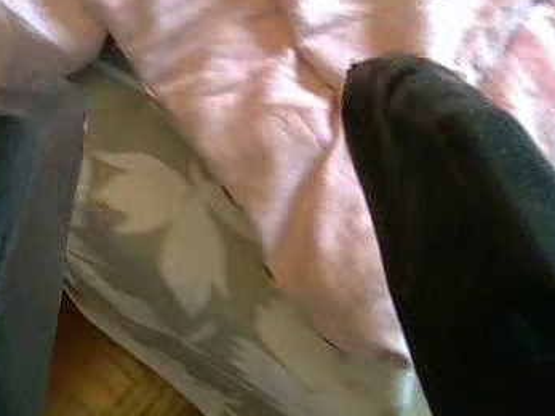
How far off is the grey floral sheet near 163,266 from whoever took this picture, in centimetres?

25.5

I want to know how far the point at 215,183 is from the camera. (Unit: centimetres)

23.2

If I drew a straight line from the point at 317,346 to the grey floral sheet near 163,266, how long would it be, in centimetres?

6.9

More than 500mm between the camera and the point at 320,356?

no

